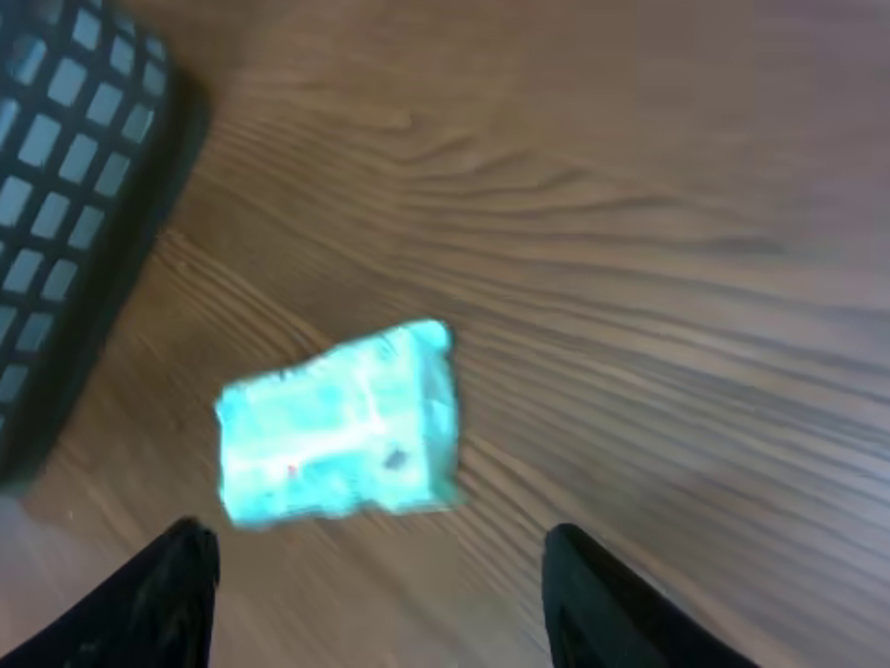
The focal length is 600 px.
narrower than 4 cm, the teal packet at 338,423? no
How far is the teal packet at 338,423 from the basket at 4,112? Close to 22.8 cm.
Give me the range from the camera to the basket at 4,112. Roughly 29.7 cm.
What is the maximum extent of the teal packet at 338,423? My estimate is 11.1 cm.
What distance separates the teal packet at 338,423 from the camera? Maybe 26.4 cm.
